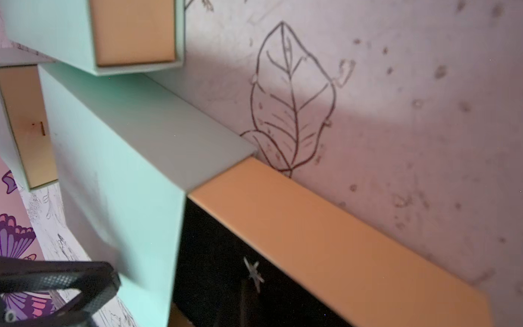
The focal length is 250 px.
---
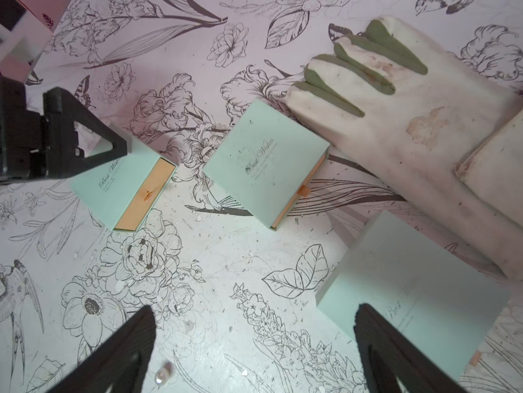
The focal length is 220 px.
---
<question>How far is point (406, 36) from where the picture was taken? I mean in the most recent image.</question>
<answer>about 23.1 cm</answer>
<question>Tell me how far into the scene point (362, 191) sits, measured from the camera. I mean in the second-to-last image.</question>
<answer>about 7.6 cm</answer>
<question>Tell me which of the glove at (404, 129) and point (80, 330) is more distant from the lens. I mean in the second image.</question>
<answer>point (80, 330)</answer>
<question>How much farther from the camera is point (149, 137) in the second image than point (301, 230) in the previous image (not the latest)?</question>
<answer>22.4 cm</answer>
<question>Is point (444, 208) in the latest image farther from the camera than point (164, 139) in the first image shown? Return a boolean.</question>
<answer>true</answer>
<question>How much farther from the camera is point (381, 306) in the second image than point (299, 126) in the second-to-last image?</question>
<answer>8.6 cm</answer>
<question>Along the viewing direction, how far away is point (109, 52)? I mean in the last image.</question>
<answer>about 34.3 cm</answer>
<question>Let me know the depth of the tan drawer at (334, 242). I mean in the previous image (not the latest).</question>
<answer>about 6.7 cm</answer>
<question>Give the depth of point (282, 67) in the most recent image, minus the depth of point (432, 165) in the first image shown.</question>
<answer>20.5 cm</answer>
